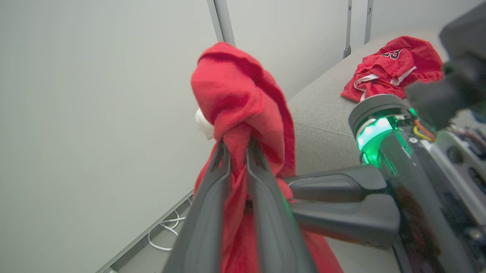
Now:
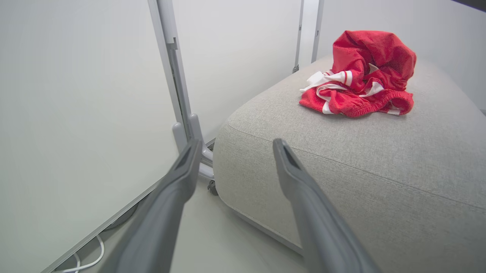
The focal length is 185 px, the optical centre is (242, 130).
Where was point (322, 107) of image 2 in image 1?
[360, 97]
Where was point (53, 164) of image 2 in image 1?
[164, 148]
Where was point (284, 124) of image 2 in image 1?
[326, 113]
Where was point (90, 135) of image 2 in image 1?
[184, 128]
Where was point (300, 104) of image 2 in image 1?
[342, 95]
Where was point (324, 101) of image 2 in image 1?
[362, 92]
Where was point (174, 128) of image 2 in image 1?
hidden
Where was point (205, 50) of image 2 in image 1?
[258, 53]
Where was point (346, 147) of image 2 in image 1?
hidden
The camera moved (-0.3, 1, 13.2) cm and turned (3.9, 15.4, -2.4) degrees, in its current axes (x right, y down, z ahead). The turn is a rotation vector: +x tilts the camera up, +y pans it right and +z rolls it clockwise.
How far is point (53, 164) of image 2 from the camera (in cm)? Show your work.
Match in image 1: (164, 148)
Lens distortion: too large to triangulate
Depth ≈ 37.5 cm
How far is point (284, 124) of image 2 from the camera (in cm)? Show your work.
Match in image 1: (326, 113)
Lens distortion: small
With the camera's turn undone = (326, 113) rotated by (-3.9, -15.4, 2.4) degrees = (272, 129)
Shift in x = 272 - 284 = -12 px
Pixels from centre = 272 - 242 = 30 px
Depth = (focal length · move right - pixels from centre · move ahead) / shift = (185 · (-0.3) - 30 · 13.2) / (-12) = (-55.5 - 396) / (-12) = -451.5 / (-12) = 37.6 cm
